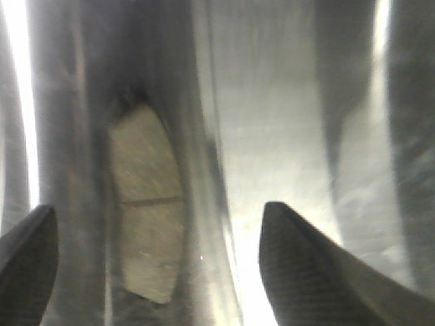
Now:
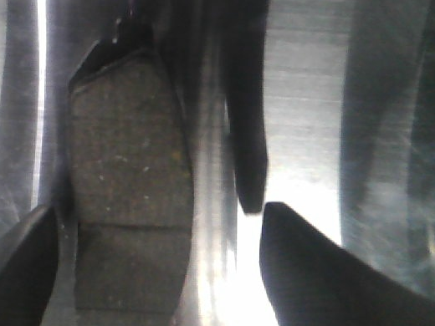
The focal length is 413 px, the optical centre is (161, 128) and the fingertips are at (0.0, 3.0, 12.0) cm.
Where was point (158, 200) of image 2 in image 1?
[162, 182]
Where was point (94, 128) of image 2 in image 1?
[123, 145]
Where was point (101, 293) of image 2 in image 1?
[134, 250]
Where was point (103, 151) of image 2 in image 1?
[128, 158]
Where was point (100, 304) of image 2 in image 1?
[135, 258]
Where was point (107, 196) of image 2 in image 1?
[132, 184]
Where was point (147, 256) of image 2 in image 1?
[159, 219]
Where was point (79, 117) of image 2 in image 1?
[115, 140]
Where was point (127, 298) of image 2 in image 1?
[151, 251]
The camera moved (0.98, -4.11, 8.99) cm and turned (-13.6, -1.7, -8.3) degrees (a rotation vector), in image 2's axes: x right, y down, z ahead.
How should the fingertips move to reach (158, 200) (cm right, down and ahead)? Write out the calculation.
In image 1: (162, 182)
Lens distortion: small
Corrected for the turn = (162, 182) rotated by (13.6, 1.7, 8.3) degrees = (174, 84)
Parallax in y = 84 - 200 = -116 px
Pixels from centre = 84 - 128 = -44 px
Depth = (focal length * move down - pixels from centre * move ahead) / parallax = (413 * (-4.11) - (-44) * 8.99) / (-116) = (-1697.43 - (-395.56)) / (-116) = -1301.87 / (-116) = 11.2 cm
Right of the camera = (x - centre x) * depth / focal length = (158 - 161) * 11.2 / 413 = -0.1 cm
Down from the camera = (y - centre y) * depth / focal length = (200 - 128) * 11.2 / 413 = 2.0 cm
From the fingertips = (right, down, depth) - fingertips = (-0.1, 2.0, 11.2) - (0.0, 3.0, 12.0) = (-0.1, -1.0, -0.8) cm
Between the fingers? maybe
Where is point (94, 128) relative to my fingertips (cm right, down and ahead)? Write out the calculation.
In image 1: (123, 145)
Lens distortion: small
Corrected for the turn = (123, 145) rotated by (13.6, 1.7, 8.3) degrees = (140, 41)
Parallax in y = 41 - 128 = -87 px
Pixels from centre = 41 - 128 = -87 px
Depth = (focal length * move down - pixels from centre * move ahead) / parallax = (413 * (-4.11) - (-87) * 8.99) / (-87) = (-1697.43 - (-782.13)) / (-87) = -915.3 / (-87) = 10.5 cm
Right of the camera = (x - centre x) * depth / focal length = (94 - 161) * 10.5 / 413 = -1.7 cm
Down from the camera = (y - centre y) * depth / focal length = (128 - 128) * 10.5 / 413 = 0.0 cm
From the fingertips = (right, down, depth) - fingertips = (-1.7, 0.0, 10.5) - (0.0, 3.0, 12.0) = (-1.7, -3.0, -1.5) cm
Between the fingers? no
